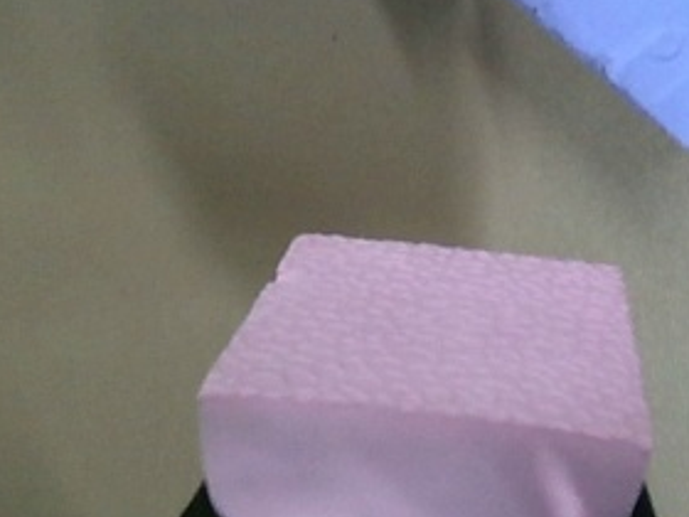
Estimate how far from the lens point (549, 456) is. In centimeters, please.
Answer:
12.4 centimeters.
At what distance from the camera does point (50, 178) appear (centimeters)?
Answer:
26.2 centimeters.
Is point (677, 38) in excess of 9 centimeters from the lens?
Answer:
Yes.
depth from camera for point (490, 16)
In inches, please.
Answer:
9.2 inches.
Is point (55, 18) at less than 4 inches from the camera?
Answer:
No.
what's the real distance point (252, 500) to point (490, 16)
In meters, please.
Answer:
0.145 meters.
